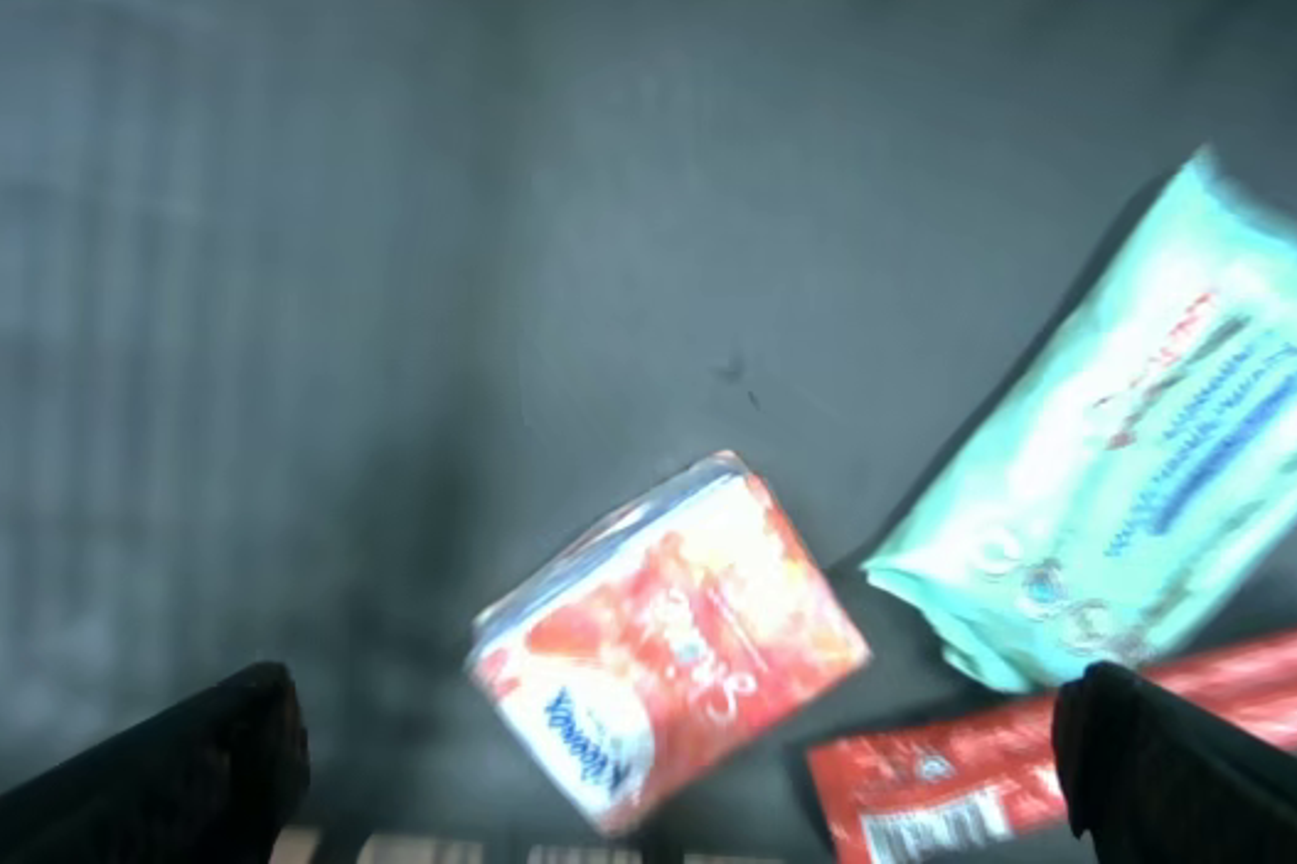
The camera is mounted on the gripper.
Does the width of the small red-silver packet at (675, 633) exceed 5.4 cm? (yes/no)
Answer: yes
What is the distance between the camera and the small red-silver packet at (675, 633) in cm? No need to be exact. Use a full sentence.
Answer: The distance between the lens and the small red-silver packet at (675, 633) is 17 cm.
